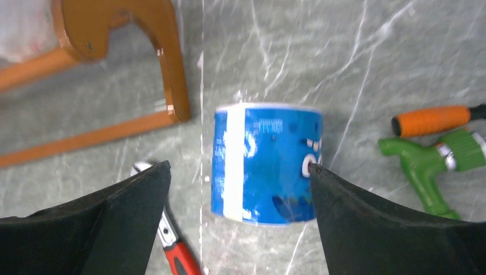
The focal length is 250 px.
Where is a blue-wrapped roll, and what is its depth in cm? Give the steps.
Position in the image: (266, 164)
Opposite edges: (262, 224), (270, 104)
Apparent size = sqrt((270 - 262)^2 + (224 - 104)^2) = 120 px
Real size ≈ 10.0 cm
Distance from the camera = focal length * real size / apparent size = 250 * 10.0 / 120 = 20.8 cm
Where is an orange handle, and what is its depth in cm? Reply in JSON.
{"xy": [435, 119], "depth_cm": 24.1}
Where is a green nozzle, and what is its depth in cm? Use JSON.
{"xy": [430, 166], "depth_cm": 23.9}
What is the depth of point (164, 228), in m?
0.346
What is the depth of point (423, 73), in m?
0.268
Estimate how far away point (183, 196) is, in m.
0.350
